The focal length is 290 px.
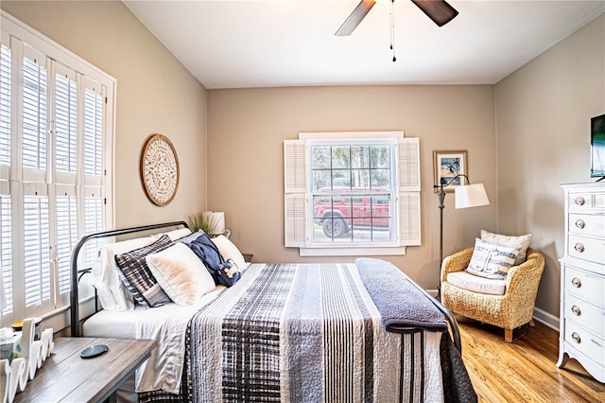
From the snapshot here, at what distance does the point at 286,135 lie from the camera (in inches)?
148

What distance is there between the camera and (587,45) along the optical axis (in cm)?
249

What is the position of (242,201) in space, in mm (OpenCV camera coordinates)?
(-779, 6, 3773)

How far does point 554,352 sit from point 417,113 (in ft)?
9.19

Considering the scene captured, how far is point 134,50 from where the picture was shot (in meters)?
2.31

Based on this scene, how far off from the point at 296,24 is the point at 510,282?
297cm

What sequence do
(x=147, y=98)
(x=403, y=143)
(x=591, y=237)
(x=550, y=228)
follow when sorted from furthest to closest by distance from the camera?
(x=403, y=143), (x=550, y=228), (x=147, y=98), (x=591, y=237)

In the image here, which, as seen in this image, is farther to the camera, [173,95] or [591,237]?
[173,95]

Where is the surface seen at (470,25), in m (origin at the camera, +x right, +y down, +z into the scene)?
(1.42, -1.49, 2.45)

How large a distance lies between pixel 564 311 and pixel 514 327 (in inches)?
22.1

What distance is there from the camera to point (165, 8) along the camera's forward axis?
2.23 metres

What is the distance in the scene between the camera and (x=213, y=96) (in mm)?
3797

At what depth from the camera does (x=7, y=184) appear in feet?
4.35

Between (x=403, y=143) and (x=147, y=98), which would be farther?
(x=403, y=143)

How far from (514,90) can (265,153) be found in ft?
10.00

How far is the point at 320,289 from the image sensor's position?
210 cm

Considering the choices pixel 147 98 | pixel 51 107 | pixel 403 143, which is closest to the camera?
pixel 51 107

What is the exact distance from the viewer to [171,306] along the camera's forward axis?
5.85 feet

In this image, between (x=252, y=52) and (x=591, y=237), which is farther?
(x=252, y=52)

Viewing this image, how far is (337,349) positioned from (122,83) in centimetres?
233

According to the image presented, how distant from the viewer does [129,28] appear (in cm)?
226

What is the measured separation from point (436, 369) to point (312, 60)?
9.39 ft

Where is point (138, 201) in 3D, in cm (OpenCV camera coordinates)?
(-131, 0, 233)
